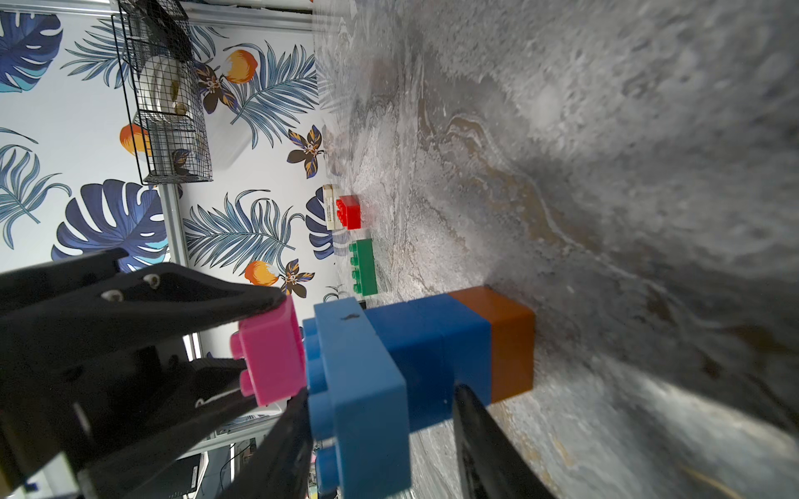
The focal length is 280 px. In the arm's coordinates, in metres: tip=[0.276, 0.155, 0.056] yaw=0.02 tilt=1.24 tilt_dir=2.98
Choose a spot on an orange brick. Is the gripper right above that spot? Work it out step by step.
Orange brick: pixel (512, 345)
Where the gripper would land: (522, 365)
Offset right in the image ≈ 0.006 m, after correcting for the viewing angle (in raw pixels, the point is left of the landing spot)
Offset up in the image ≈ 0.016 m
Image right, in the arm's axes = (cos(yaw), sin(yaw)) = (cos(0.02), sin(0.02)) = (1.000, 0.020)
Image up, in the arm's axes = (-sin(yaw), cos(yaw)) = (-0.020, 1.000)
Move = offset right * image right + offset up * image up = 0.006 * (1.000, 0.020) + 0.016 * (-0.020, 1.000) = (0.006, 0.016) m
New position = tip + move = (0.276, 0.155) + (0.006, 0.016) = (0.282, 0.171) m
Length of the move = sqrt(0.006^2 + 0.016^2) = 0.017 m
Lined up (within 0.02 m)? 0.017 < 0.02, so yes
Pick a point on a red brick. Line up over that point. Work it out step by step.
Red brick: pixel (350, 212)
Where the gripper would land: (522, 365)
Offset right in the image ≈ -0.291 m
Offset up in the image ≈ 0.008 m
Image right, in the arm's axes = (cos(yaw), sin(yaw)) = (cos(0.02), sin(0.02)) = (1.000, 0.020)
Image up, in the arm's axes = (-sin(yaw), cos(yaw)) = (-0.020, 1.000)
Move = offset right * image right + offset up * image up = -0.291 * (1.000, 0.020) + 0.008 * (-0.020, 1.000) = (-0.291, 0.002) m
New position = tip + move = (0.276, 0.155) + (-0.291, 0.002) = (-0.015, 0.157) m
Length of the move = sqrt((-0.291)^2 + 0.002^2) = 0.291 m
Already lined up (within 0.02 m)? 0.291 >= 0.02, so no
